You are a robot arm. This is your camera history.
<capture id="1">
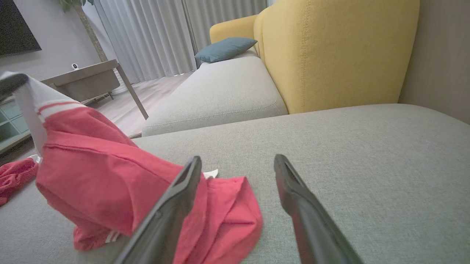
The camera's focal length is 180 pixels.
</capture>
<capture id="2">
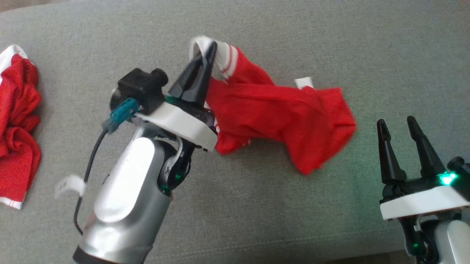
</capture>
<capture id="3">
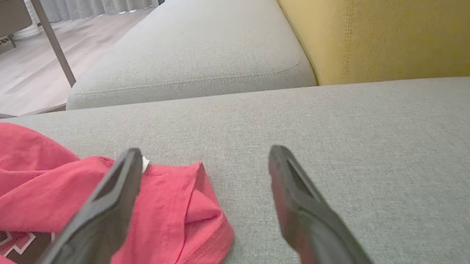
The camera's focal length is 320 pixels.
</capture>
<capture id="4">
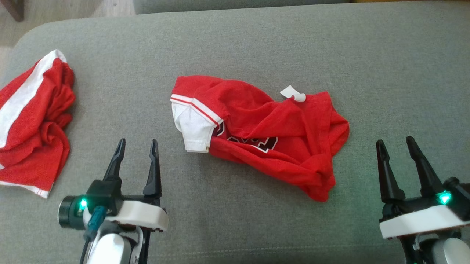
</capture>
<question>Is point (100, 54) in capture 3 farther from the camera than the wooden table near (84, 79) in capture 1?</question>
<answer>Yes.</answer>
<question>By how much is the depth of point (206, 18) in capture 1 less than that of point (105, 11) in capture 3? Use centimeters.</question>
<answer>50.9 centimetres.</answer>
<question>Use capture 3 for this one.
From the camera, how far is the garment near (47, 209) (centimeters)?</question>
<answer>21.5 centimetres.</answer>
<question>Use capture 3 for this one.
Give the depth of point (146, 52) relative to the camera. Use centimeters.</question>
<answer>75.2 centimetres.</answer>
